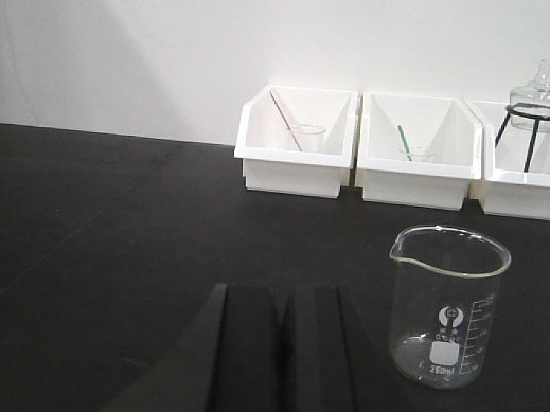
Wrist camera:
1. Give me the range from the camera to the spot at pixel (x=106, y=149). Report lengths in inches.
34.3
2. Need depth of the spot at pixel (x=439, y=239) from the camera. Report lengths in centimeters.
40.0
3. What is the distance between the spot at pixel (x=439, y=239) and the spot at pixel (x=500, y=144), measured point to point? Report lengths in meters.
0.410
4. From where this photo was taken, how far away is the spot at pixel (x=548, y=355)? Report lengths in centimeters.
41.7
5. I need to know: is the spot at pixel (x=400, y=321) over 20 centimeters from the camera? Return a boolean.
true
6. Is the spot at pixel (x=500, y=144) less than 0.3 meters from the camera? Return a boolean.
false
